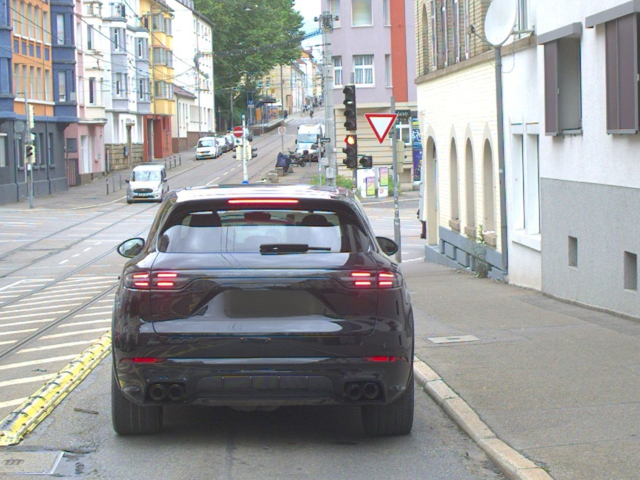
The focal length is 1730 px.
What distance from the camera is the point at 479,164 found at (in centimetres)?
3490

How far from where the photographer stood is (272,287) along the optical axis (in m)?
10.4

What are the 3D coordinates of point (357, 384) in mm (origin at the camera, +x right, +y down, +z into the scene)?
(223, 865, 10443)

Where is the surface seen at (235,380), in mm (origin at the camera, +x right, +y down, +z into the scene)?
(-508, 835, 10361)

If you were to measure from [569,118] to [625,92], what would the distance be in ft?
9.80

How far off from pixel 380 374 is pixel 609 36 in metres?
10.9

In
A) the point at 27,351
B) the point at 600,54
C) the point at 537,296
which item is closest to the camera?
the point at 27,351

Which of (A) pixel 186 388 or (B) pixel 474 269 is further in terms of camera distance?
(B) pixel 474 269

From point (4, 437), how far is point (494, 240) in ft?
68.6

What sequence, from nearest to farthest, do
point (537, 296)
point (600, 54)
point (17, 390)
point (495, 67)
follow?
point (17, 390) → point (600, 54) → point (537, 296) → point (495, 67)

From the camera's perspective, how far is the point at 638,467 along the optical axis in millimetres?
9876

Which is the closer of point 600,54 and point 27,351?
point 27,351

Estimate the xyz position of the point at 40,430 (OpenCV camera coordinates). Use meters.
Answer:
(-1.92, 1.30, 11.82)

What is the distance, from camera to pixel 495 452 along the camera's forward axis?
11074mm

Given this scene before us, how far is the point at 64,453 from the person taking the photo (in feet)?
36.5

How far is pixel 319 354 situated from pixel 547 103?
16.1m

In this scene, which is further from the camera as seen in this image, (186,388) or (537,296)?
(537,296)

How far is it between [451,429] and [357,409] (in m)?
2.08

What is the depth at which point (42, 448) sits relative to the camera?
446 inches

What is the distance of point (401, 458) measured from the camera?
35.9 ft

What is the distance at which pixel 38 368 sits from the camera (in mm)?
17429

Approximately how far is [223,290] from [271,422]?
94 centimetres

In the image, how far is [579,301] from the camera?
75.1ft
